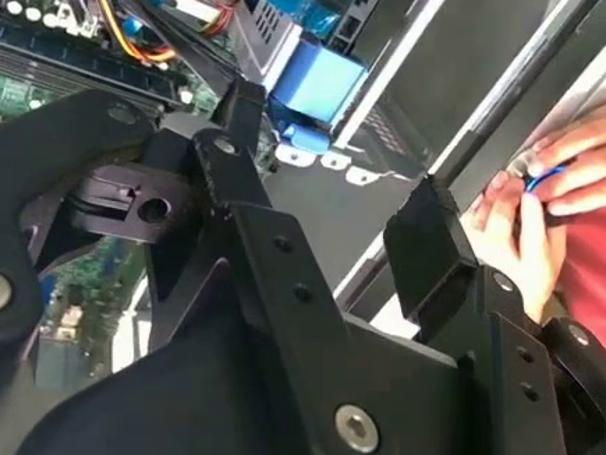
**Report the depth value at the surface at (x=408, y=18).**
201 mm

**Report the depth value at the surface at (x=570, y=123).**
481 mm

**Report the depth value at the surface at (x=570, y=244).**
744 mm

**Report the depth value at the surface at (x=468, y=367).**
93 mm

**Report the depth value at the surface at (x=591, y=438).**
99 mm

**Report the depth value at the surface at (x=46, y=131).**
87 mm

